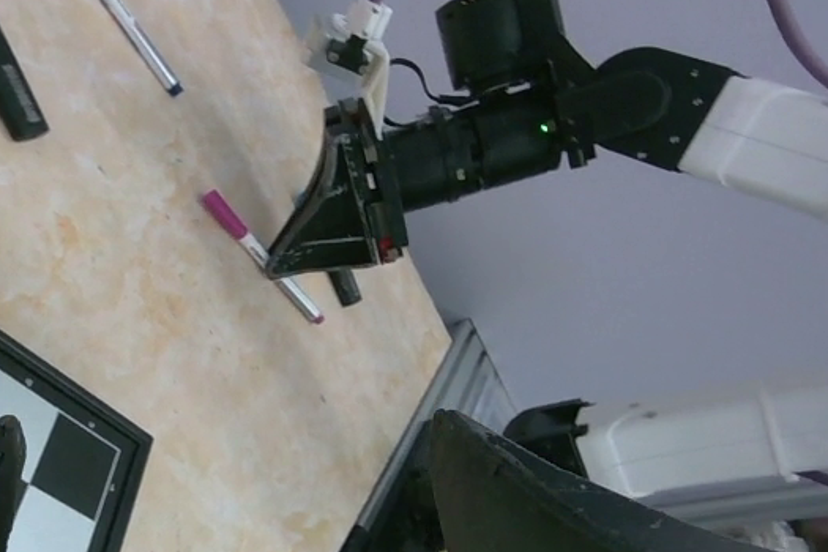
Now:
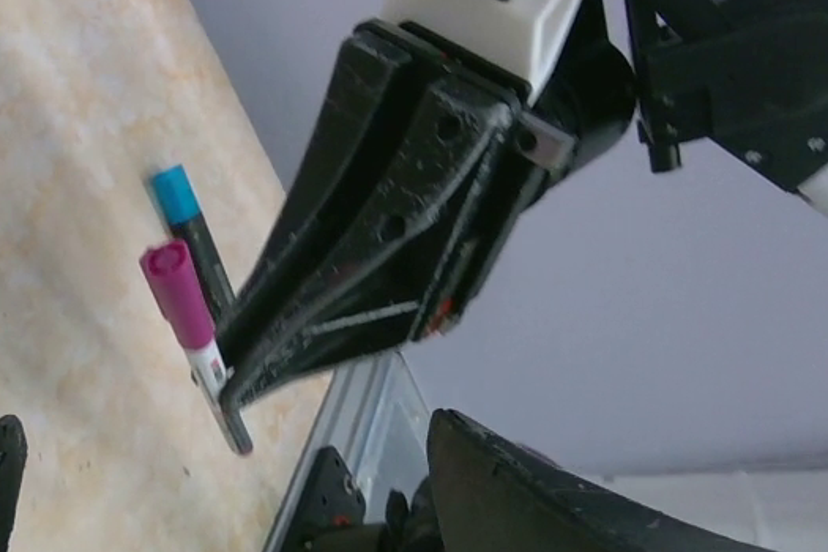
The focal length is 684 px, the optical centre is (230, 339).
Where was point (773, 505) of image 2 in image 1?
[787, 404]
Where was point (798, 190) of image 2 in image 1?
moved
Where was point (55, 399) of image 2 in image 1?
[238, 320]
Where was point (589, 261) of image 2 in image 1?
[660, 281]
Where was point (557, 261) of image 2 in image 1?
[632, 283]
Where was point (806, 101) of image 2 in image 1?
moved
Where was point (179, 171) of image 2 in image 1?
hidden
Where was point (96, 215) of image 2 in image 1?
[262, 213]
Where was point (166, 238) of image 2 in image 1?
hidden
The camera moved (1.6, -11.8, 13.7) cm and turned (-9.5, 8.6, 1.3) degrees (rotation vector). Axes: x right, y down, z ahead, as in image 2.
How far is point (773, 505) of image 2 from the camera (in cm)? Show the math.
In image 1: (787, 404)
Lens distortion: too large to triangulate
Depth by eye: about 32.1 cm
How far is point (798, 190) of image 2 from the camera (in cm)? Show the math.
In image 1: it moved, so can't triangulate
Depth by eye: about 24.6 cm
